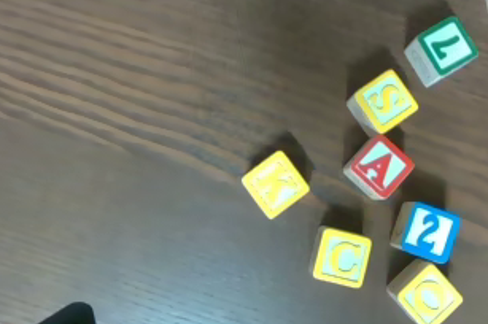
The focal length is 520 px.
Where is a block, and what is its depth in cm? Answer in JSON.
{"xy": [423, 293], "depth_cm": 30.4}
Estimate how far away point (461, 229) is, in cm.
33.9
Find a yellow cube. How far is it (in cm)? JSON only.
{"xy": [275, 183], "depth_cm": 30.5}
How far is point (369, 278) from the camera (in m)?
0.333
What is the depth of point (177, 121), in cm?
33.6
